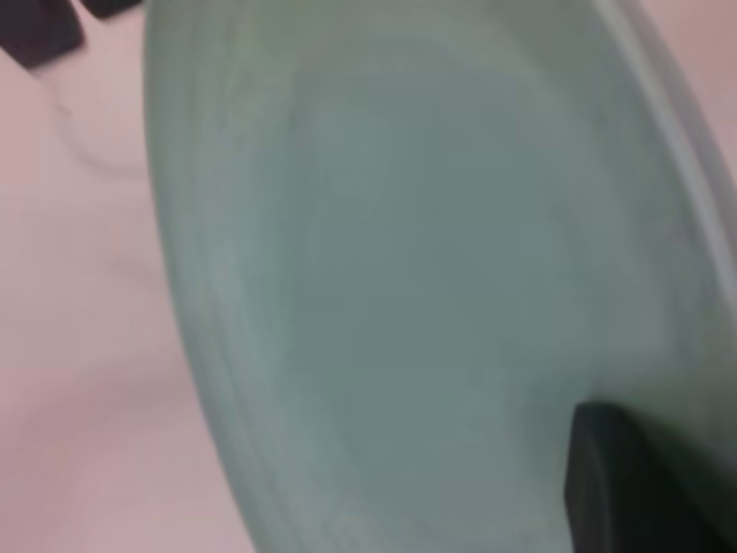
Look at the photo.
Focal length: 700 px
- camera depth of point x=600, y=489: 10 cm
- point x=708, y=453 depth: 11 cm
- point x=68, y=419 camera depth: 32 cm
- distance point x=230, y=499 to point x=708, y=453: 23 cm
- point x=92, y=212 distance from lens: 35 cm
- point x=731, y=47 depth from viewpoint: 30 cm
